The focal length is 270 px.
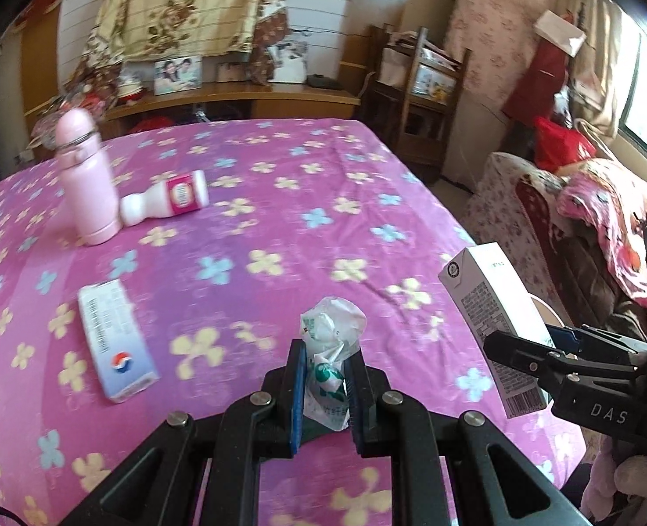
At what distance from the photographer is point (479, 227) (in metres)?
0.91

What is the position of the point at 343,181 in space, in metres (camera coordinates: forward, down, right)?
(0.417, -0.131, 0.031)

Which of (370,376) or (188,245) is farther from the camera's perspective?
(188,245)

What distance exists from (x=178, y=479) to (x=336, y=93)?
1552 millimetres

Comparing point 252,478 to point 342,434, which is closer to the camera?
point 252,478

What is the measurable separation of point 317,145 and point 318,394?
1.669ft

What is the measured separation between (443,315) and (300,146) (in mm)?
407

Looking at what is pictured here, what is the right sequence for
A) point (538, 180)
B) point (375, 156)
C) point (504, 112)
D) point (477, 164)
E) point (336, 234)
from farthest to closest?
1. point (477, 164)
2. point (504, 112)
3. point (538, 180)
4. point (375, 156)
5. point (336, 234)

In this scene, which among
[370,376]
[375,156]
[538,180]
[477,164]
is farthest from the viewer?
[477,164]

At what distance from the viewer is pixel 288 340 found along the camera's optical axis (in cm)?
21.4

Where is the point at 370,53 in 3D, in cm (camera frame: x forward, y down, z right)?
(126.6, -129.2, 28.9)

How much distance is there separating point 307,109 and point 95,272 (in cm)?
127.5

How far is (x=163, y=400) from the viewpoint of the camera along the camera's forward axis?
0.16 m

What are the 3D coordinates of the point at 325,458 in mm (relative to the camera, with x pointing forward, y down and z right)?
(152, 135, 1)

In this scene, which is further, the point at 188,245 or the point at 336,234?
the point at 336,234

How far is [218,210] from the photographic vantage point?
31.8 cm

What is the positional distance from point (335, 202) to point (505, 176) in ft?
2.43

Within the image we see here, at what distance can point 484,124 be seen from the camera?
1.26 metres

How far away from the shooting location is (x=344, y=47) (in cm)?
123.2

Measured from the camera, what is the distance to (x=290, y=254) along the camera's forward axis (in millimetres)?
283

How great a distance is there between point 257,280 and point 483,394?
9.64 inches

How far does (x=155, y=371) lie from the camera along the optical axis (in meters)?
0.16

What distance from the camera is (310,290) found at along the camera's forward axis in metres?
0.26
